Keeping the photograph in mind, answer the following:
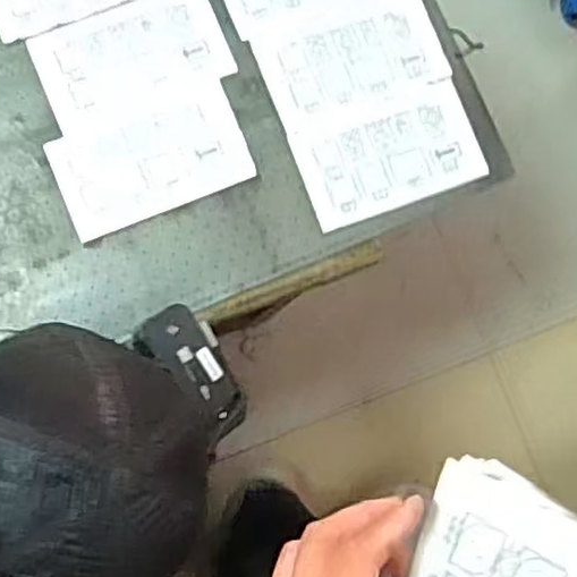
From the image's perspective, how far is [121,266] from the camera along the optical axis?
25.90 inches

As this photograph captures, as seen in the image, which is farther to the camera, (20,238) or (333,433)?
(333,433)

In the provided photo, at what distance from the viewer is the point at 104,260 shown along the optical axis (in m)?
0.656

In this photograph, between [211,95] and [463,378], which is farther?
[463,378]

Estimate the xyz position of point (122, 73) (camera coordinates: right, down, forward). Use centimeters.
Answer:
(-14.8, -19.2, 67.8)

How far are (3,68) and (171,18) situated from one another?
6.14 inches

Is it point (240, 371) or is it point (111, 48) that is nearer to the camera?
point (111, 48)

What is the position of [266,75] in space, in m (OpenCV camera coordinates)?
(-0.020, -0.193, 0.696)

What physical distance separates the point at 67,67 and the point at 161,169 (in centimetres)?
12.5

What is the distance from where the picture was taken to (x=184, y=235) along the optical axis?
2.200 feet

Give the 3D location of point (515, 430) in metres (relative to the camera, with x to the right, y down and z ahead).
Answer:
(0.425, 0.267, 1.481)

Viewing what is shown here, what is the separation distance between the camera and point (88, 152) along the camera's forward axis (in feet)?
2.176

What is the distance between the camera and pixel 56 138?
2.166ft

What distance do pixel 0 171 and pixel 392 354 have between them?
0.959 metres

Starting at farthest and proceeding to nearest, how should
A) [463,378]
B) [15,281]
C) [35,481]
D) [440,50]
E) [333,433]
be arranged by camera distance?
[463,378]
[333,433]
[440,50]
[15,281]
[35,481]

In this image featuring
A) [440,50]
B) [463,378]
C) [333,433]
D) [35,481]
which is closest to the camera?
[35,481]

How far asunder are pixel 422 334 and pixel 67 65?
96.7 cm

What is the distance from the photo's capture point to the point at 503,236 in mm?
1476

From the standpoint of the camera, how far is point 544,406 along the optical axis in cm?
150.6

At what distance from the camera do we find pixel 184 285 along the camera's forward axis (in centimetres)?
66.5

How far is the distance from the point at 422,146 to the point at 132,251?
0.278m

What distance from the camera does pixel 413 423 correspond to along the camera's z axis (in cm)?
146.8

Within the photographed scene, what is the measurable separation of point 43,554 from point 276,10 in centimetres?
52.2
